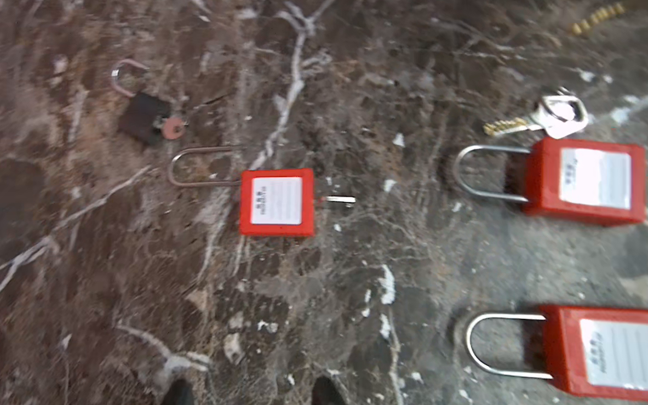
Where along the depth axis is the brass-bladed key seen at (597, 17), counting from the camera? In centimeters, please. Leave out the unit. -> 26.1
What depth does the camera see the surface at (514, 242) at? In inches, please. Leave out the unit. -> 9.4
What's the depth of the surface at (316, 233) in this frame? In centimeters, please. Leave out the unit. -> 24.3
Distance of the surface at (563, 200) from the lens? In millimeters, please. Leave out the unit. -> 223
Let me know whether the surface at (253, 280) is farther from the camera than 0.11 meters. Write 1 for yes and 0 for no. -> 1
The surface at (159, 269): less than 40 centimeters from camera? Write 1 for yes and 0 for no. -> 1
